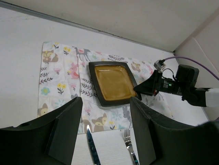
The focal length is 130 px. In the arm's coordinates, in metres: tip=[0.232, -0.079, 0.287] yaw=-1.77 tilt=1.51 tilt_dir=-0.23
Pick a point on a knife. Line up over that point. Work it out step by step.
Knife: pixel (92, 146)
Where the gripper would land: (64, 144)
Gap right in the picture ≈ 0.077 m
Gap up in the picture ≈ 0.002 m
Picture right, in the arm's axes = (cos(yaw), sin(yaw)) = (cos(-1.77), sin(-1.77)) = (-0.198, -0.980)
Picture up, in the arm's axes = (-sin(yaw), cos(yaw)) = (0.980, -0.198)
Move = gap right * picture right + gap up * picture up = 0.077 * (-0.198, -0.980) + 0.002 * (0.980, -0.198) = (-0.013, -0.076) m
New position = tip + move = (0.232, -0.079) + (-0.013, -0.076) = (0.219, -0.155) m
Length of the move = sqrt((-0.013)^2 + (-0.076)^2) = 0.077 m
Already lined up (within 0.02 m)? 0.077 >= 0.02, so no
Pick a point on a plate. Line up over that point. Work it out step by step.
Plate: pixel (113, 82)
Where the gripper would land: (64, 144)
Gap right in the picture ≈ 0.147 m
Gap up in the picture ≈ 0.247 m
Picture right, in the arm's axes = (cos(yaw), sin(yaw)) = (cos(-1.77), sin(-1.77)) = (-0.198, -0.980)
Picture up, in the arm's axes = (-sin(yaw), cos(yaw)) = (0.980, -0.198)
Move = gap right * picture right + gap up * picture up = 0.147 * (-0.198, -0.980) + 0.247 * (0.980, -0.198) = (0.213, -0.193) m
New position = tip + move = (0.232, -0.079) + (0.213, -0.193) = (0.445, -0.272) m
Length of the move = sqrt(0.213^2 + (-0.193)^2) = 0.287 m
Already lined up (within 0.02 m)? 0.287 >= 0.02, so no
